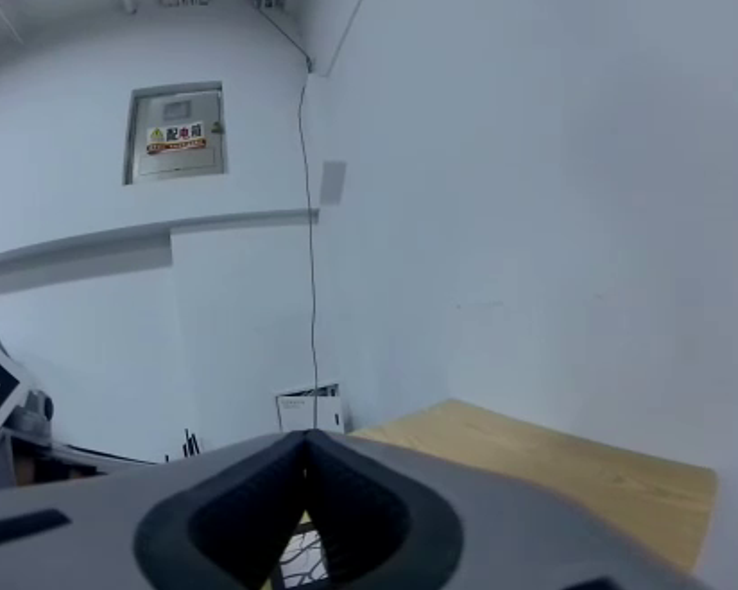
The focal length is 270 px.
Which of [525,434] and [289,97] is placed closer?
[525,434]

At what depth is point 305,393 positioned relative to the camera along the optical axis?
1.088m

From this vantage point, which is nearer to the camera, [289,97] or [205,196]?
[205,196]

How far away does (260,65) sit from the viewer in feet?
3.506

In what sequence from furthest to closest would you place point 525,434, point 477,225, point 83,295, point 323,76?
point 323,76 > point 83,295 > point 477,225 > point 525,434

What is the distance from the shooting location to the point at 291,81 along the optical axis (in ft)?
3.699

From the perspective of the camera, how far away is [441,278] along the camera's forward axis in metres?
0.712

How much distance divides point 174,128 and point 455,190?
1.215m

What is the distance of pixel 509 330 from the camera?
0.556 meters

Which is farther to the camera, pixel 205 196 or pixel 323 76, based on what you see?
pixel 323 76

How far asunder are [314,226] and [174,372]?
35.13 inches

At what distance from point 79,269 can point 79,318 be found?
22.0 centimetres

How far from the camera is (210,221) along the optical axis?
0.959 meters

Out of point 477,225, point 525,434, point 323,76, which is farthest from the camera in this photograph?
point 323,76

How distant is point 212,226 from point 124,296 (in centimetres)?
50.1

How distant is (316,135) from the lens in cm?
106.0

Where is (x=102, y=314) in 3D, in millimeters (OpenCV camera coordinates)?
(-1114, 81, 799)

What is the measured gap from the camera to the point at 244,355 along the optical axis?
0.996 metres

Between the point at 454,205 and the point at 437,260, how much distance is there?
147 millimetres

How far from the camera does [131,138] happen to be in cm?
81.7

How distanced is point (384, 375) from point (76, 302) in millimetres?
1365

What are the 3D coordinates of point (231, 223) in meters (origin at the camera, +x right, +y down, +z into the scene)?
(-0.559, -0.307, 1.007)

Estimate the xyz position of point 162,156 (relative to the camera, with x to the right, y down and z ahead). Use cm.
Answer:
(-86.8, -62.4, 88.2)
